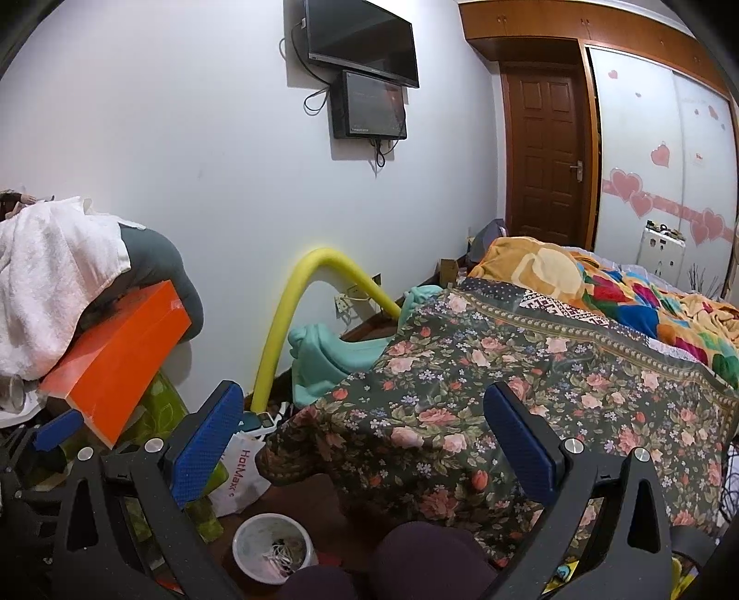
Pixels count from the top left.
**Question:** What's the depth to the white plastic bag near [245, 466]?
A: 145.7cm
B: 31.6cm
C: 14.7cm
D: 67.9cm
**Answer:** D

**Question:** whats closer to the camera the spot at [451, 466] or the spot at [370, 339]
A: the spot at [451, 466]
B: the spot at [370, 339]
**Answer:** A

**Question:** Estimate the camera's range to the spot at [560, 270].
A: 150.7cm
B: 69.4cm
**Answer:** B

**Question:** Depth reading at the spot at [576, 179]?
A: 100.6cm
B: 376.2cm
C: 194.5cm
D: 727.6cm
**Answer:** C

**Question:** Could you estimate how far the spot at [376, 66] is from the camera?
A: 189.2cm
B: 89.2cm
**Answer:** B

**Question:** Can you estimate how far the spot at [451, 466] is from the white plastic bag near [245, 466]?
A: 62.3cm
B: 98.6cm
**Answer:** A

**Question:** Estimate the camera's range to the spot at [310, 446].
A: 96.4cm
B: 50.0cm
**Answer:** B

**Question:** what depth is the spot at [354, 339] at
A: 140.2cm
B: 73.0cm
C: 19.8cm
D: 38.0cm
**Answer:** A

